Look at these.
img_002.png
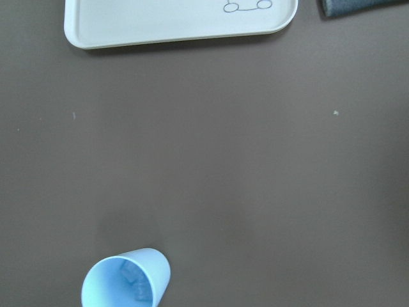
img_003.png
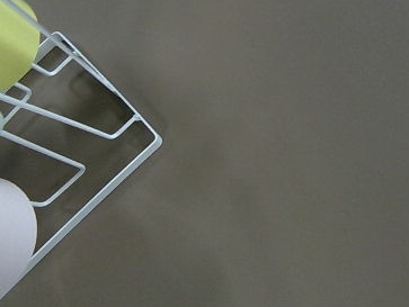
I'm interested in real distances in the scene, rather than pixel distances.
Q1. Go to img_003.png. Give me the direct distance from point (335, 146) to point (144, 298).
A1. 7.2 inches.

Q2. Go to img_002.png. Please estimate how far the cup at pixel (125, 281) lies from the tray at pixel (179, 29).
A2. 12.6 inches.

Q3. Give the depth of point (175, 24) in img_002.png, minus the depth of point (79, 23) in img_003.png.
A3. -2.7 inches.

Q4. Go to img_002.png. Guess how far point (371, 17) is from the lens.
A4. 13.4 inches.

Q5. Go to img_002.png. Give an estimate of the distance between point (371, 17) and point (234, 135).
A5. 8.2 inches.

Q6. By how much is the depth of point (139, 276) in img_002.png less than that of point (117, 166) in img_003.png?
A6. 2.4 inches.

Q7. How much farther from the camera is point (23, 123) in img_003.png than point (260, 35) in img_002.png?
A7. 3.1 inches.

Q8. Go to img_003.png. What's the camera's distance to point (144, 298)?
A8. 15.6 inches.

